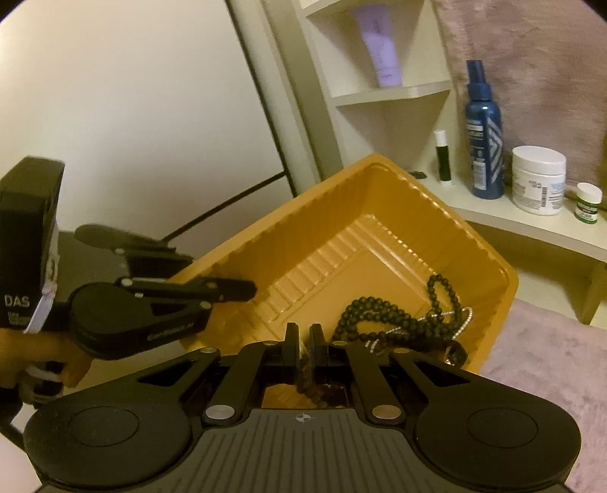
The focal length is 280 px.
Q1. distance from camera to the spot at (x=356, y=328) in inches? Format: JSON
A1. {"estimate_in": 9.5}

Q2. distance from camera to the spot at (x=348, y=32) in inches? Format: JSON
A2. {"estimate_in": 11.0}

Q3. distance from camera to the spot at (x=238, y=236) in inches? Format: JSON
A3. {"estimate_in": 8.6}

